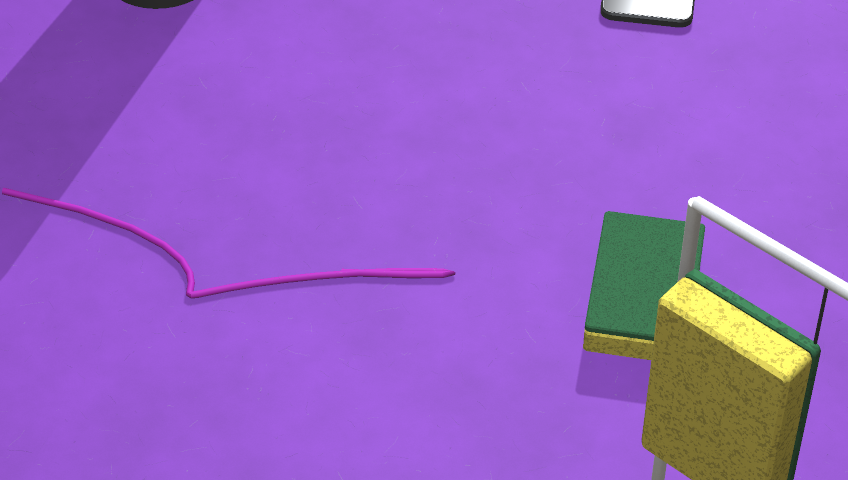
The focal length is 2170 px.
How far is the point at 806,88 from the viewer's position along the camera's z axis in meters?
1.581

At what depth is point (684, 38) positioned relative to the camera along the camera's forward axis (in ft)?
5.305

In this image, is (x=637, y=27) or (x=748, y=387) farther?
(x=637, y=27)

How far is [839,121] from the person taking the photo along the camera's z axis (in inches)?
61.33

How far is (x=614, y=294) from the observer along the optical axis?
1.411 m

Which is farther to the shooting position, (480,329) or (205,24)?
(205,24)

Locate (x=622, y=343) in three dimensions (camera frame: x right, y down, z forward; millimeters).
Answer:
(128, 67, 1398)

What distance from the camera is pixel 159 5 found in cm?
163.6

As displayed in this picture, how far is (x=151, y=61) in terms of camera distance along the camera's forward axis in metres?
1.599

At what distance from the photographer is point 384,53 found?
1.605 m

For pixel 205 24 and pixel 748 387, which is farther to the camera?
pixel 205 24

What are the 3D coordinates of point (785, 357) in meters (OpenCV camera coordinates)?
(0.159, 0.052, 0.955)

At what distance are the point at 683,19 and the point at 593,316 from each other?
319mm

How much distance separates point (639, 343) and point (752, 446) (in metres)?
0.403

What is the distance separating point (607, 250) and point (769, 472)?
17.79 inches

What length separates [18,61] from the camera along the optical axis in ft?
5.246

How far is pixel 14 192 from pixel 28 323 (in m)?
0.117
